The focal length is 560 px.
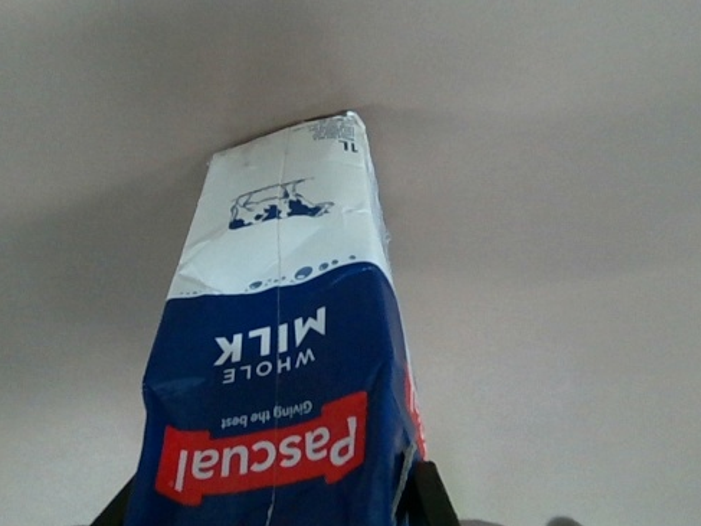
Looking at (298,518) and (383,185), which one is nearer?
(298,518)

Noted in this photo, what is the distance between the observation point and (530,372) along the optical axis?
35.7cm

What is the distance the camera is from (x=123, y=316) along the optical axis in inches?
12.45

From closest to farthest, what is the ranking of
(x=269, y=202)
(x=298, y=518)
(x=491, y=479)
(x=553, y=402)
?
(x=298, y=518)
(x=269, y=202)
(x=553, y=402)
(x=491, y=479)

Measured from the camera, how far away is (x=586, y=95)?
0.849 ft

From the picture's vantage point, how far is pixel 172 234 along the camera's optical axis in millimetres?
288

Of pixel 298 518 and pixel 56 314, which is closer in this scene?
pixel 298 518

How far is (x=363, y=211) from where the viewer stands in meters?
0.19

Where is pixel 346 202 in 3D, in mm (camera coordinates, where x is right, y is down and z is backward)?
(-2, -21, -198)

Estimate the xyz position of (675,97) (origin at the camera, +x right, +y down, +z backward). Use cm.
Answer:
(14.8, -7.5, -26.2)

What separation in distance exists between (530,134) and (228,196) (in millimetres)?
145

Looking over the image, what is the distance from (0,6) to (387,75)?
165 millimetres

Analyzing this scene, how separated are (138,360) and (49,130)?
0.15 m

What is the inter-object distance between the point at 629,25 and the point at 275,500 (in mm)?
238

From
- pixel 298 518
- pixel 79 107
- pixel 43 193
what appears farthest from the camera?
pixel 43 193

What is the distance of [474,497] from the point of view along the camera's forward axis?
0.43 m

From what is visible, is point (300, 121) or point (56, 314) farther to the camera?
point (56, 314)

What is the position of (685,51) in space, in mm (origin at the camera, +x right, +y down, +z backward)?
(146, -92, -250)

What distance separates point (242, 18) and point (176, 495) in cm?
19.0

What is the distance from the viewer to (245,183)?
22.8cm

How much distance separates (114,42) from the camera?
0.23 meters

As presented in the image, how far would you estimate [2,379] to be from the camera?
0.34m

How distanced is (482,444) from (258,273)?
279 millimetres
